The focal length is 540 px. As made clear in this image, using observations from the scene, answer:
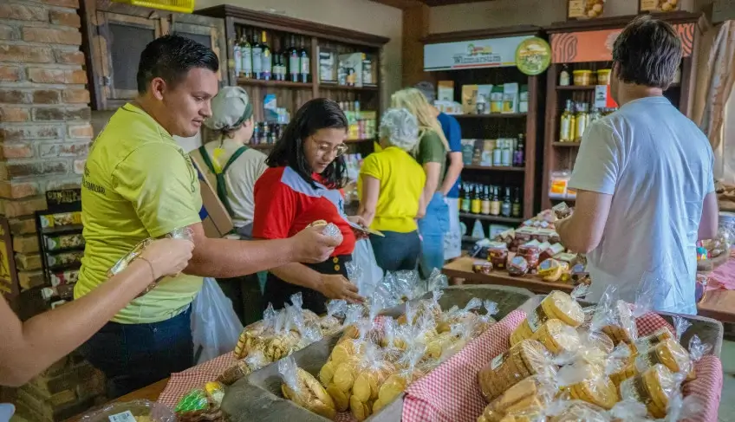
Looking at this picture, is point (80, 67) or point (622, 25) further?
point (622, 25)

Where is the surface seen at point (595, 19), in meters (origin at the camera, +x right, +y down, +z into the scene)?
(1.83, -1.53, 4.30)

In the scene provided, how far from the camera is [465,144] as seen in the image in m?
5.35

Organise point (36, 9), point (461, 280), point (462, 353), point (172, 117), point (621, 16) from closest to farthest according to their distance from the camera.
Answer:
point (462, 353)
point (172, 117)
point (36, 9)
point (461, 280)
point (621, 16)

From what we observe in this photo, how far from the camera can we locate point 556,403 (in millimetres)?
869

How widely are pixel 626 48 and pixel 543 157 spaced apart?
3486 millimetres

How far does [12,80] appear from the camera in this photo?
7.98ft

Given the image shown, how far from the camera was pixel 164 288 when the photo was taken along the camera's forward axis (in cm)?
155

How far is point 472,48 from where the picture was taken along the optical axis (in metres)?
4.96

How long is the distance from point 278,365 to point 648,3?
14.5 feet

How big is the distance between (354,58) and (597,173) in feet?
12.7

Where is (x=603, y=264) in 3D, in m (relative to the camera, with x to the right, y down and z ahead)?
(0.74, 0.17, 1.69)

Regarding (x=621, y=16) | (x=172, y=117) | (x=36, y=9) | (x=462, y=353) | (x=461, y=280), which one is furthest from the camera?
(x=621, y=16)

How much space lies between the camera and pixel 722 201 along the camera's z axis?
12.9ft

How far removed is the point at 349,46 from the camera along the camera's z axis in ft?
17.3

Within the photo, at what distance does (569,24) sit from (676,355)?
4.05 metres

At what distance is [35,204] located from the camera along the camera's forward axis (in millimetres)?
2543

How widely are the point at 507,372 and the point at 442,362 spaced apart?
0.41 ft

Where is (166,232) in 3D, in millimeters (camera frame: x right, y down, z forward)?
(-487, 53, 1303)

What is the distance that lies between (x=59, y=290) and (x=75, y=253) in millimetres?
188

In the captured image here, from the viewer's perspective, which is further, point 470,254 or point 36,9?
point 470,254

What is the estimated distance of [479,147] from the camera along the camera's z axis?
530cm
